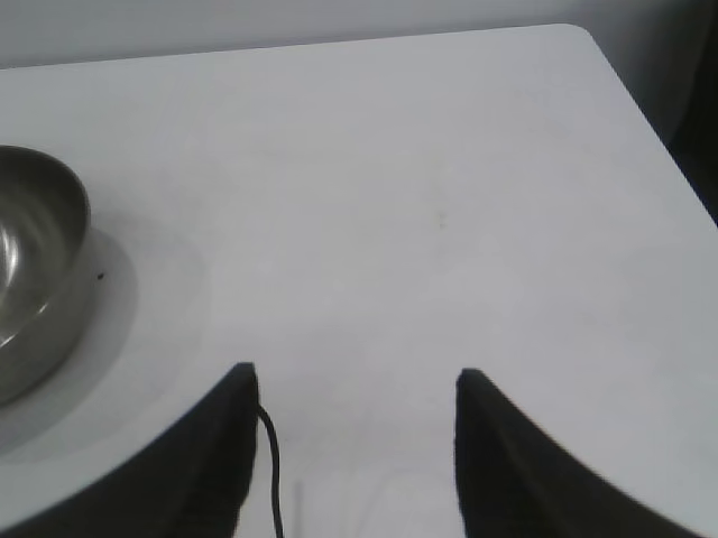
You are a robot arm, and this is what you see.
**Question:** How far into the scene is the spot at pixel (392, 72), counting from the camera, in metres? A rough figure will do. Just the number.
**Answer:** 0.64

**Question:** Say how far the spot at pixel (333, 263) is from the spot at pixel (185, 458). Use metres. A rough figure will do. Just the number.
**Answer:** 0.38

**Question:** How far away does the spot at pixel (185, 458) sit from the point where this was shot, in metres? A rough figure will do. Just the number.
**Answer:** 0.08

